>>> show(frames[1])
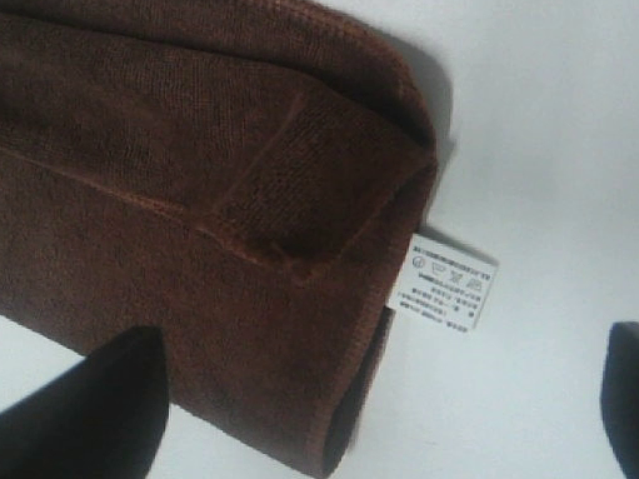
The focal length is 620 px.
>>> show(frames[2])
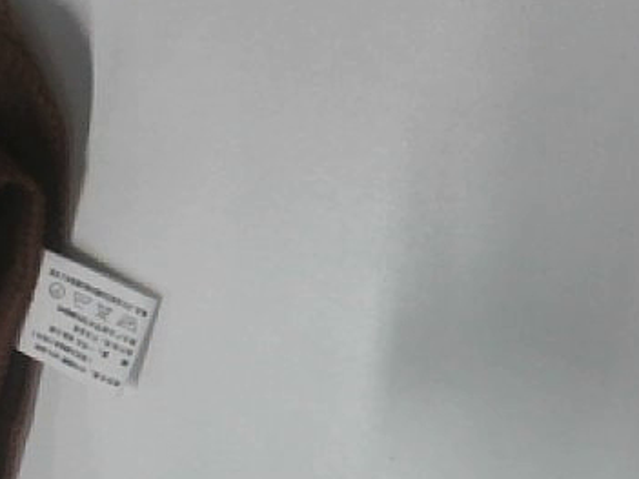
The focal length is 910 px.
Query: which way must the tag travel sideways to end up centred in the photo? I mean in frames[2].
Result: right
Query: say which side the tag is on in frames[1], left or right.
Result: right
